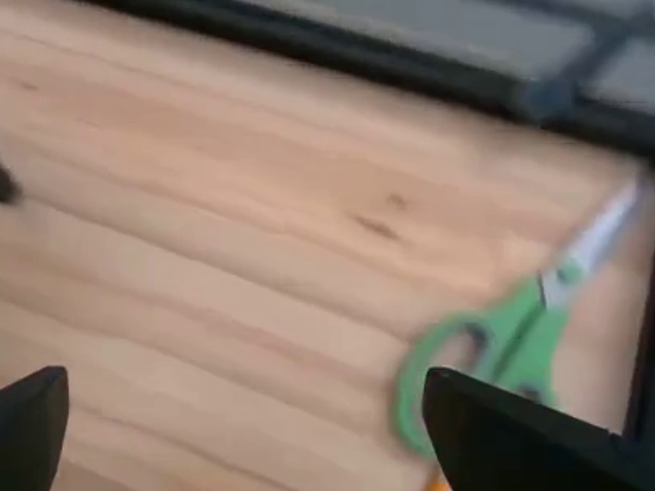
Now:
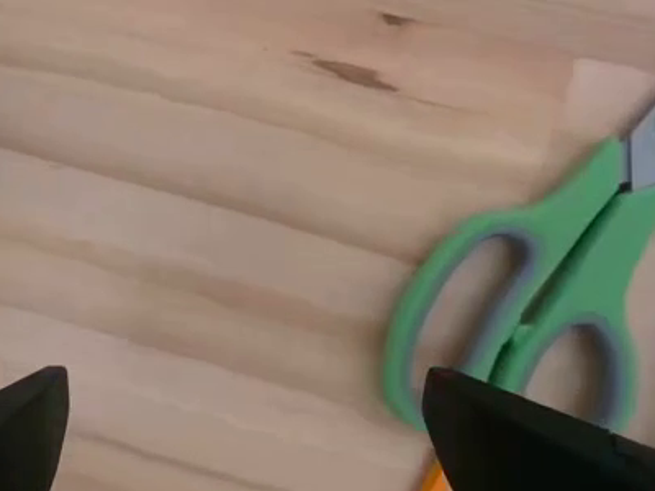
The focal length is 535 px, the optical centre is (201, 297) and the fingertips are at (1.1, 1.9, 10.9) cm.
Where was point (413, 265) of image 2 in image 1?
[412, 346]
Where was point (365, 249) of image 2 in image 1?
[381, 331]
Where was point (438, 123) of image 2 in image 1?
[427, 260]
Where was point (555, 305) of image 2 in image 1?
[507, 377]
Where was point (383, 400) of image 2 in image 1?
[395, 433]
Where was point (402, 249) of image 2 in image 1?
[405, 334]
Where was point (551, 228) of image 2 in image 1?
[499, 326]
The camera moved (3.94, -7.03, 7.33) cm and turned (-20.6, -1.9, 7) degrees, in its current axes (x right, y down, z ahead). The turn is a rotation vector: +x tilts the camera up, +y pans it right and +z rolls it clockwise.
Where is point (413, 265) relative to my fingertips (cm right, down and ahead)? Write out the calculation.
Same point in image 1: (412, 346)
Lens distortion: small
Corrected for the turn = (412, 346) rotated by (20.6, 1.9, -7) degrees = (435, 120)
Shift in y = 120 − 265 = -145 px
Pixels from centre = 120 − 297 = -177 px
Depth = (focal length × move down − pixels from centre × move ahead) ÷ shift = (535 × (-7.03) − (-177) × 7.33) ÷ (-145) = (-3761.05 − (-1297.41)) ÷ (-145) = -2463.64 ÷ (-145) = 17.0 cm
Right of the camera = (x − centre x) × depth ÷ focal length = (413 − 201) × 17.0 ÷ 535 = 6.7 cm
Down from the camera = (y − centre y) × depth ÷ focal length = (265 − 297) × 17.0 ÷ 535 = -1.0 cm
From the fingertips = (right, down, depth) − fingertips = (6.7, -1.0, 17.0) − (1.1, 1.9, 10.9) = (5.6, -2.9, 6.1) cm
If I closed now, would that point be between the fingertips? no
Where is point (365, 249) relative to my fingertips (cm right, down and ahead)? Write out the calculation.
Same point in image 1: (381, 331)
Lens distortion: small
Corrected for the turn = (381, 331) rotated by (20.6, 1.9, -7) degrees = (402, 108)
Shift in y = 108 − 249 = -141 px
Pixels from centre = 108 − 297 = -189 px
Depth = (focal length × move down − pixels from centre × move ahead) ÷ shift = (535 × (-7.03) − (-189) × 7.33) ÷ (-141) = (-3761.05 − (-1385.37)) ÷ (-141) = -2375.68 ÷ (-141) = 16.8 cm
Right of the camera = (x − centre x) × depth ÷ focal length = (365 − 201) × 16.8 ÷ 535 = 5.1 cm
Down from the camera = (y − centre y) × depth ÷ focal length = (249 − 297) × 16.8 ÷ 535 = -1.5 cm
From the fingertips = (right, down, depth) − fingertips = (5.1, -1.5, 16.8) − (1.1, 1.9, 10.9) = (4.0, -3.4, 5.9) cm
If I closed now, would that point be between the fingertips? no
